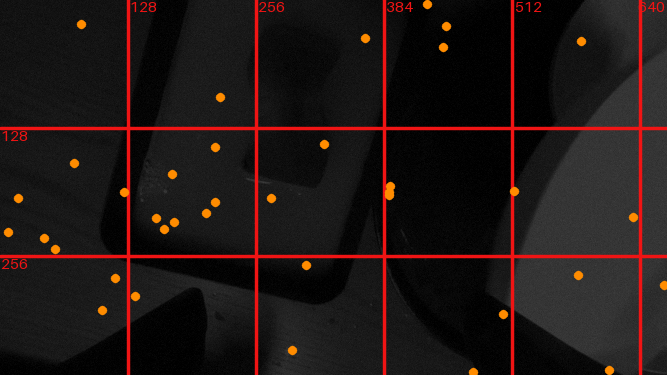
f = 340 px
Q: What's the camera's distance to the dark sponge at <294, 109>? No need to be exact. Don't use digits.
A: two hundred sixty-one millimetres
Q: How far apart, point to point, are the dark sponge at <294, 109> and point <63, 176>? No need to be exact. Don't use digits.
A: one hundred ninety-four millimetres
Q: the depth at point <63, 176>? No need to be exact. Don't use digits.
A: two hundred sixty-eight millimetres
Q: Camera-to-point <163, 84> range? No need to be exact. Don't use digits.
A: two hundred sixty-seven millimetres
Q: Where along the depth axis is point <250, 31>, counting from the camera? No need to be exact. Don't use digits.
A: two hundred seventy-three millimetres
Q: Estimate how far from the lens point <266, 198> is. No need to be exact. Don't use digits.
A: two hundred eighty-seven millimetres
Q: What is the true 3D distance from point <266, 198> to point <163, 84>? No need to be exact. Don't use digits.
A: one hundred twenty-one millimetres
